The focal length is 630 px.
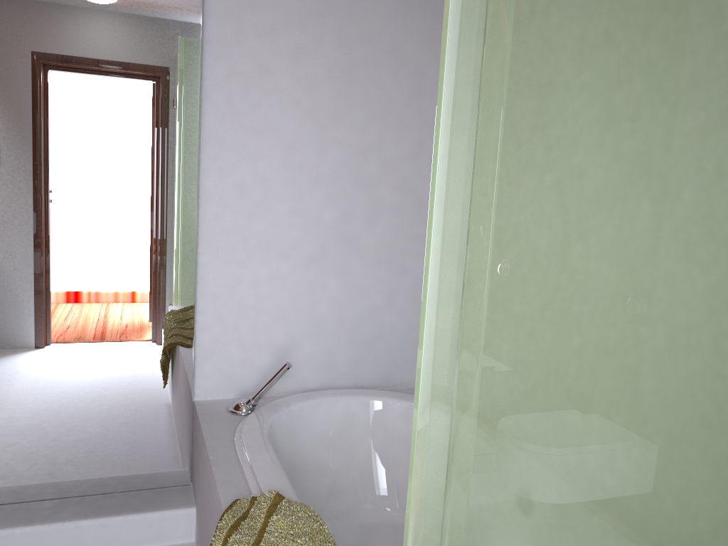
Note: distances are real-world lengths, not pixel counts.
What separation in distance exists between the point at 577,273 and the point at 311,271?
201 centimetres

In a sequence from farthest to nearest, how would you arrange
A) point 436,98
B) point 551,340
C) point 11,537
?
point 436,98 > point 11,537 > point 551,340

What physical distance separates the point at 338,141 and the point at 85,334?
112 centimetres

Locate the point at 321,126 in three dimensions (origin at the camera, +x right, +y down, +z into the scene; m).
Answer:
(-0.16, -0.54, 2.33)

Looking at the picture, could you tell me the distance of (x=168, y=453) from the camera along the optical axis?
7.55 ft

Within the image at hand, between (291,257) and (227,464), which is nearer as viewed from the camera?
(227,464)

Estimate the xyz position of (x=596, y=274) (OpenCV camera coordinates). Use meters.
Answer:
(0.15, 0.00, 0.41)

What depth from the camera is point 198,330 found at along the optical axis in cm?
229

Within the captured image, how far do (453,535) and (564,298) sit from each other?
0.27m

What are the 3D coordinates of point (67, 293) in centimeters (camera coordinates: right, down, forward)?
(-99, 7, 210)

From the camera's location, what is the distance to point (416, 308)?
2.58m

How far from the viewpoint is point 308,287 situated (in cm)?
241

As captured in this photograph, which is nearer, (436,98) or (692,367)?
(692,367)

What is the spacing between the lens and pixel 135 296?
2.18 meters

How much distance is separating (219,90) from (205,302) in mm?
749

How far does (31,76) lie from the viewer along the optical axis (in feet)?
6.47

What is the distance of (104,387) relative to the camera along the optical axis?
2189 mm

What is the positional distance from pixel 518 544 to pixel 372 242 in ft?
6.61

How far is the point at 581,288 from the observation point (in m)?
0.42

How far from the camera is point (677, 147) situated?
0.35 m

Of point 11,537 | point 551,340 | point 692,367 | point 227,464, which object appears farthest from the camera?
point 11,537

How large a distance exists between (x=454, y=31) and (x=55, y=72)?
1843 mm

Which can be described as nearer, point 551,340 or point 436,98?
point 551,340
